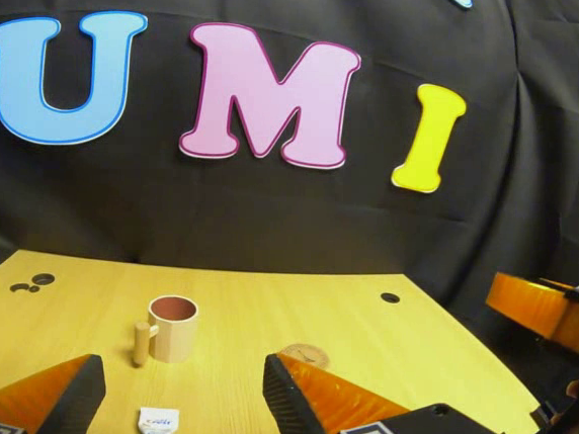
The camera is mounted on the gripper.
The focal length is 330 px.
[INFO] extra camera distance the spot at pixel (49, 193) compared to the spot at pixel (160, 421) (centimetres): 23.7
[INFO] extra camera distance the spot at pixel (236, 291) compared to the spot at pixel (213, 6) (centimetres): 19.9
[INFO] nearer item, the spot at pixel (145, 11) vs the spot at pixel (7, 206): spot at pixel (145, 11)
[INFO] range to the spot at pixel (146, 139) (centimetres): 54.1
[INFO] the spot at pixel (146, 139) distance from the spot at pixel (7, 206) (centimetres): 36.8
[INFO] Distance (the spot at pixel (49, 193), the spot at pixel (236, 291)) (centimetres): 46.5
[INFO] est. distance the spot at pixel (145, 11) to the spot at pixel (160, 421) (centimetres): 71.7
